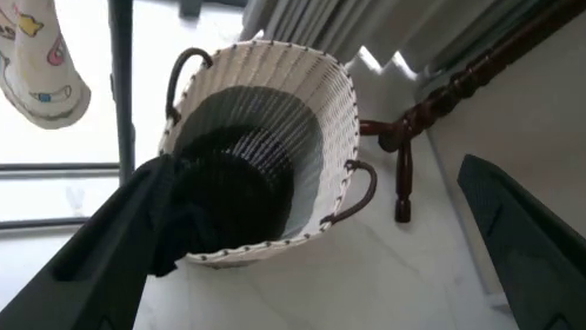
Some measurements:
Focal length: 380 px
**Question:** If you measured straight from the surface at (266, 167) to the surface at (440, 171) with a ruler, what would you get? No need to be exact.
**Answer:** The distance of the surface at (266, 167) from the surface at (440, 171) is about 67 cm.

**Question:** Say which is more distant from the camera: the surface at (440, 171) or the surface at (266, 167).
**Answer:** Of the surface at (440, 171) and the surface at (266, 167), the one sitting further away is the surface at (440, 171).

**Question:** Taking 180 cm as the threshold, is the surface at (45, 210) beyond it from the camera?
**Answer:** No.

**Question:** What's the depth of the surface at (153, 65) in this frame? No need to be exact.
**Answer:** The camera's distance to the surface at (153, 65) comes out to 106 cm.

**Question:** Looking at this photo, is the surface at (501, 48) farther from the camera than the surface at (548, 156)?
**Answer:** No.

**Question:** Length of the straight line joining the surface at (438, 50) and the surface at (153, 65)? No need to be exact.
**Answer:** Between the surface at (438, 50) and the surface at (153, 65), the distance is 93 cm.

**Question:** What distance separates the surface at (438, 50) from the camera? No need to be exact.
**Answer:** From the viewpoint of this photo, the surface at (438, 50) is 133 cm away.

